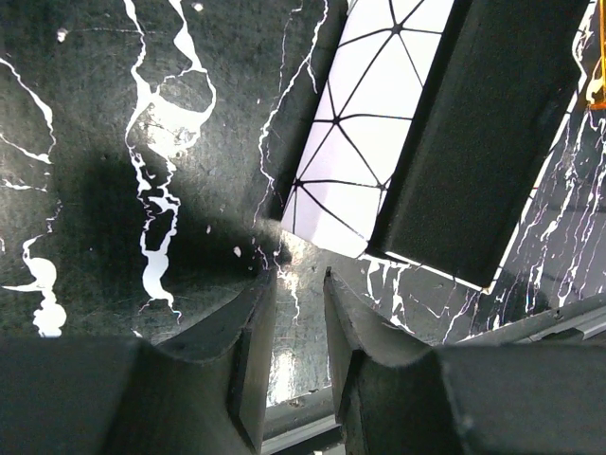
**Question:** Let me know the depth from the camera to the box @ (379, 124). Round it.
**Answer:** 12cm

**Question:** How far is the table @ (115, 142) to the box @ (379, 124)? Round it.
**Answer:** 8cm

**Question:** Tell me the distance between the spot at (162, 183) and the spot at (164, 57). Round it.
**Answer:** 4cm

